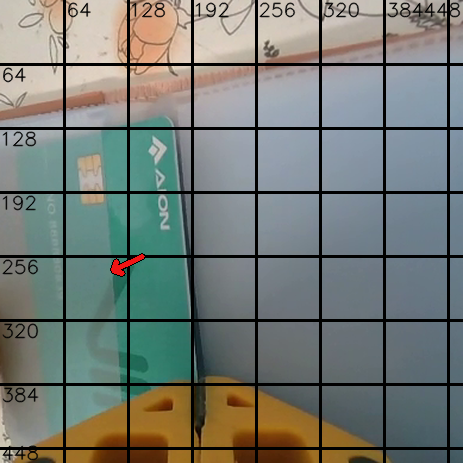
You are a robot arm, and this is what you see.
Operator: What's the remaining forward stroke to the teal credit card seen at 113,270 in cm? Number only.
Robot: 2.1
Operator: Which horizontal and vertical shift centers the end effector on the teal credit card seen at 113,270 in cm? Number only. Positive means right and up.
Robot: -1.9, 1.9
